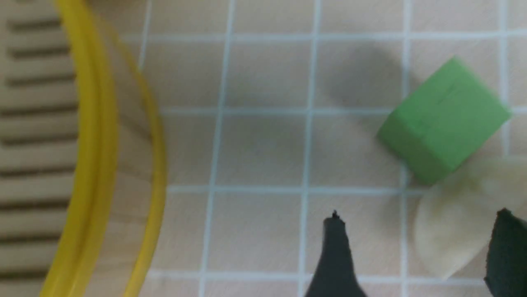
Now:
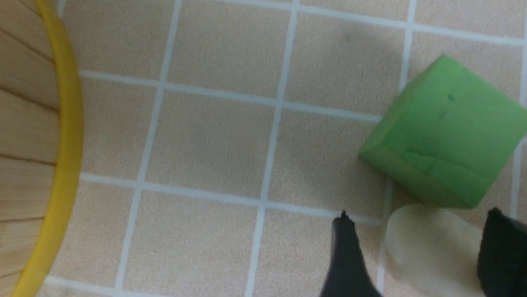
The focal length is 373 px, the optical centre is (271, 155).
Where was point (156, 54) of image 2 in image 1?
[212, 90]
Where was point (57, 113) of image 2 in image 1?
[150, 140]
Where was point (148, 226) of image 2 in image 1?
[221, 217]
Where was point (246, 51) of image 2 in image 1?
[279, 77]
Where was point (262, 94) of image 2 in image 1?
[295, 107]
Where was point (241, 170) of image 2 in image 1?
[286, 167]
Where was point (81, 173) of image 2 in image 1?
[168, 186]
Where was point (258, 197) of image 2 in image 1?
[301, 185]
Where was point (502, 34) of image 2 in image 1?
[484, 29]
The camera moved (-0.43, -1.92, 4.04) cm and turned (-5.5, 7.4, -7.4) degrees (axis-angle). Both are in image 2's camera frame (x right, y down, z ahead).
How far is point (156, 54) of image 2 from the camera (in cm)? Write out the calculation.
Same point in image 1: (212, 90)
Lens distortion: small
With the camera's turn undone = (212, 90) rotated by (5.5, -7.4, 7.4) degrees = (171, 39)
Parallax in x = 171 − 156 = 15 px
Pixels from centre = 171 − 271 = -100 px
Depth = (focal length × move right − pixels from centre × move ahead) / parallax = (373 × (-0.43) − (-100) × 4.04) / 15 = (-160.39 − (-404)) / 15 = 243.61 / 15 = 16.2 cm
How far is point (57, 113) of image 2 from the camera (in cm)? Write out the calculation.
Same point in image 1: (150, 140)
Lens distortion: small
With the camera's turn undone = (150, 140) rotated by (5.5, -7.4, 7.4) degrees = (98, 82)
Parallax in x = 98 − 57 = 41 px
Pixels from centre = 98 − 271 = -173 px
Depth = (focal length × move right − pixels from centre × move ahead) / parallax = (373 × (-0.43) − (-173) × 4.04) / 41 = (-160.39 − (-698.92)) / 41 = 538.53 / 41 = 13.1 cm
